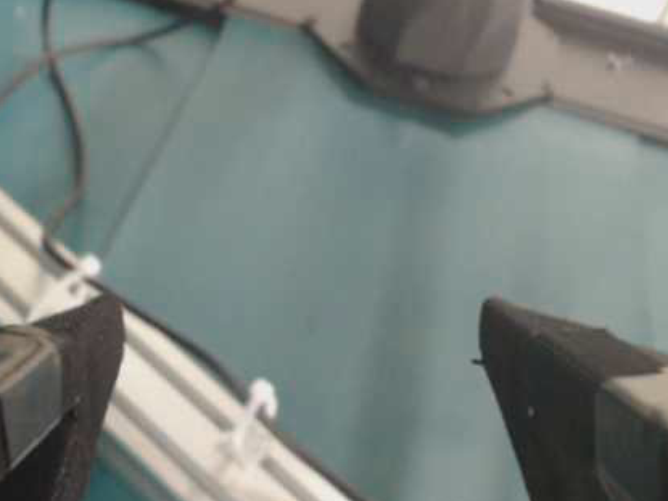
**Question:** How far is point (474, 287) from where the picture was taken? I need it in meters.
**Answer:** 0.638 m.

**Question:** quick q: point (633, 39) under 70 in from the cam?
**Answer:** Yes.

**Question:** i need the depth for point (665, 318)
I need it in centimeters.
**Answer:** Looks like 65.6 cm.

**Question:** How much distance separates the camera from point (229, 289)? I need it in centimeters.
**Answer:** Its depth is about 59.1 cm.

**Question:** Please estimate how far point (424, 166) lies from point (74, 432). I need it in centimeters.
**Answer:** Around 58.8 cm, point to point.

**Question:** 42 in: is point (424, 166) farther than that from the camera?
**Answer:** No.

